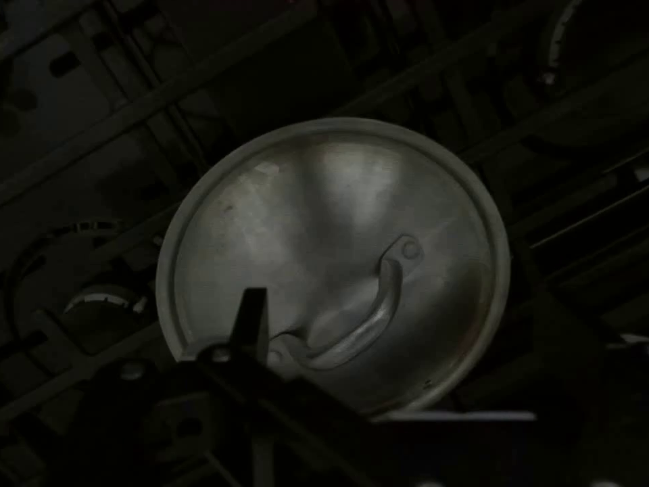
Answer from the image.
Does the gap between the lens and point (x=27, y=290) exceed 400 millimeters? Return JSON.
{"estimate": false}
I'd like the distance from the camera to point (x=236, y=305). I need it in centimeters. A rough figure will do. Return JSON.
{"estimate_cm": 28}
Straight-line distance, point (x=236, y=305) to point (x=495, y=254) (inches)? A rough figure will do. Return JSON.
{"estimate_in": 6}
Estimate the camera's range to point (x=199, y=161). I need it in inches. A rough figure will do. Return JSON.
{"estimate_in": 11}
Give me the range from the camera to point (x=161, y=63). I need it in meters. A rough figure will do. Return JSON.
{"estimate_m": 0.27}
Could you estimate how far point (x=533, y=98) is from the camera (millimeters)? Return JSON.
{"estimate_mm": 290}
